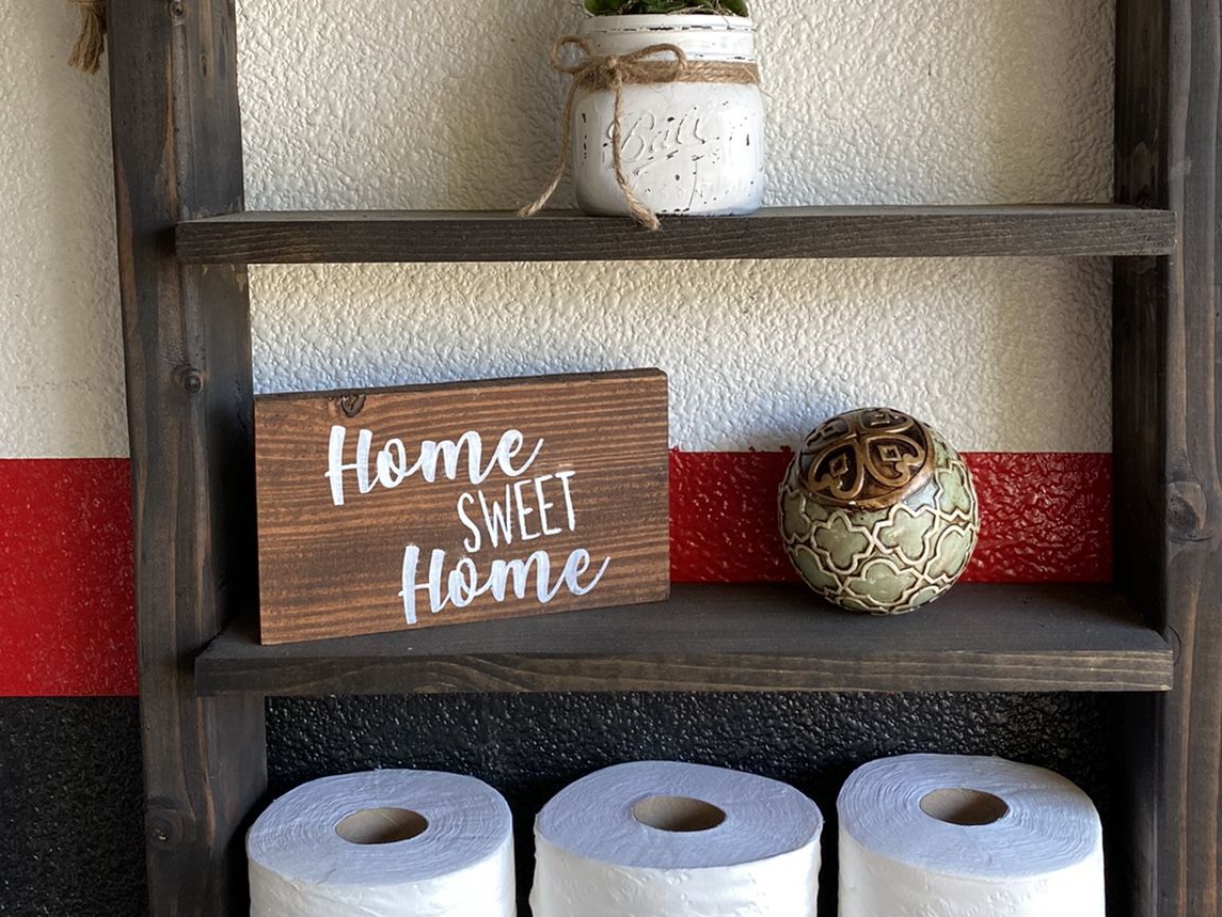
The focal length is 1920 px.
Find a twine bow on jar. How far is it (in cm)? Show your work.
Location: (616, 84)
Opposite edges: (520, 212), (682, 48)
Size in pixels = sqrt((682 - 520)^2 + (212 - 48)^2) = 231 px
True size ≈ 9.4 cm
Distance = focal length * true size / size in pixels = 1920 * 9.4 / 231 = 78.1 cm
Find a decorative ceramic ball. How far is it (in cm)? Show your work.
Location: (878, 511)
Opposite edges: (836, 417), (918, 607)
Size in pixels = sqrt((918 - 836)^2 + (607 - 417)^2) = 207 px
True size ≈ 8.8 cm
Distance = focal length * true size / size in pixels = 1920 * 8.8 / 207 = 81.6 cm
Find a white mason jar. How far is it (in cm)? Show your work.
Location: (671, 122)
Opposite edges: (660, 216), (684, 13)
Size in pixels = sqrt((684 - 660)^2 + (216 - 13)^2) = 204 px
True size ≈ 8.4 cm
Distance = focal length * true size / size in pixels = 1920 * 8.4 / 204 = 79.1 cm
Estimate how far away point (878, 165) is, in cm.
88.4
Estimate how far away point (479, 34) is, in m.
0.880
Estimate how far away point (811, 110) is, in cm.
88.2
